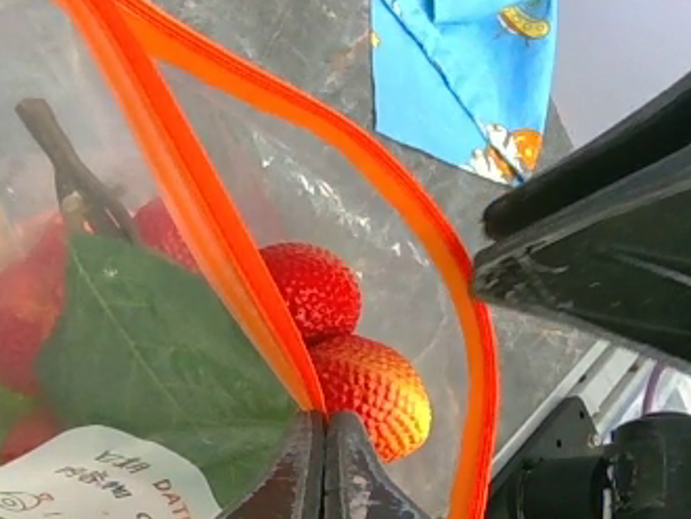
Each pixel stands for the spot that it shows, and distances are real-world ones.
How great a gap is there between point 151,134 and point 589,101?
2.038ft

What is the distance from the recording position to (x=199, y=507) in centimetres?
16.4

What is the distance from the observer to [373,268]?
0.513m

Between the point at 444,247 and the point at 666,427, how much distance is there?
27.5 centimetres

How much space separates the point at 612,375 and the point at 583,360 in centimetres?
4.3

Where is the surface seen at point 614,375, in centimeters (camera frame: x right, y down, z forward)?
(21.9, 9.5, 66.2)

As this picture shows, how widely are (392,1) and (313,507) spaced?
20.69 inches

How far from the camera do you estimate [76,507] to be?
0.179 meters

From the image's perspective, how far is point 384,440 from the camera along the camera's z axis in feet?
0.687

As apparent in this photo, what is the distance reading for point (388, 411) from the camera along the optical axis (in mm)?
209

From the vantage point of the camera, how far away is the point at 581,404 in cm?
60.4

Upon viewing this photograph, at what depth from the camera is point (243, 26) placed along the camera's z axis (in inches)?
19.04

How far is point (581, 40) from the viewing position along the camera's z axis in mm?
703

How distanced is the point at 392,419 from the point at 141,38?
109 millimetres

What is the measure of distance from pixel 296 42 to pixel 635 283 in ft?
1.139

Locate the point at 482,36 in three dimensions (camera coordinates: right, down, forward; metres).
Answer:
(0.104, -0.168, 0.635)

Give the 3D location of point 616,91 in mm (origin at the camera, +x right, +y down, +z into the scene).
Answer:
(228, -141, 702)

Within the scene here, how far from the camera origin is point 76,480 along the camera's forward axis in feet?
0.587
